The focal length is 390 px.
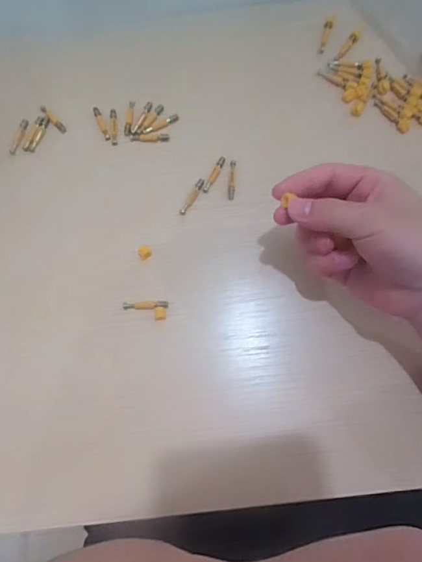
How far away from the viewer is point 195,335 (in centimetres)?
35.2

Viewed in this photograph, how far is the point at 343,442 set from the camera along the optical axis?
31.4 centimetres

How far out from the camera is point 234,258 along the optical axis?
1.184ft

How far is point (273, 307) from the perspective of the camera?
348 mm

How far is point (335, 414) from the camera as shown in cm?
31.8

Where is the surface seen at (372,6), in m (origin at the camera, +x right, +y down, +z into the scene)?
(0.174, -0.295, 0.419)

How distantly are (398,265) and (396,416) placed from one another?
140mm

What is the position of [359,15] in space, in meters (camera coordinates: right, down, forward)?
(0.158, -0.282, 0.415)

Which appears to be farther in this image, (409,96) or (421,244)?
(409,96)

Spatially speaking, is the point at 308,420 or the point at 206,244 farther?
the point at 206,244

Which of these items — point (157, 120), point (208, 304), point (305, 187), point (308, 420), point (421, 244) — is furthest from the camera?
point (157, 120)

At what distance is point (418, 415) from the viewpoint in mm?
313

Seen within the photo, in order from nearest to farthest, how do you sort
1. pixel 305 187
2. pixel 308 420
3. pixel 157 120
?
pixel 305 187 < pixel 308 420 < pixel 157 120

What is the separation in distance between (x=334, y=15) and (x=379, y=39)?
55 mm

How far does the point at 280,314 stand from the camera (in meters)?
0.35

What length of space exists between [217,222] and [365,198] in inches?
5.42

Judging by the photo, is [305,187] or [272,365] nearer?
[305,187]

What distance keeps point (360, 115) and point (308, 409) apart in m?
0.29

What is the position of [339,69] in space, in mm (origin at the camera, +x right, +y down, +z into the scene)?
(132, -217, 401)

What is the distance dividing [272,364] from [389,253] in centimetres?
14.4

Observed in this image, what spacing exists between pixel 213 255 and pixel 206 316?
0.186ft

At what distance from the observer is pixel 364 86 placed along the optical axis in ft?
1.28

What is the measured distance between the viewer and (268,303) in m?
0.35
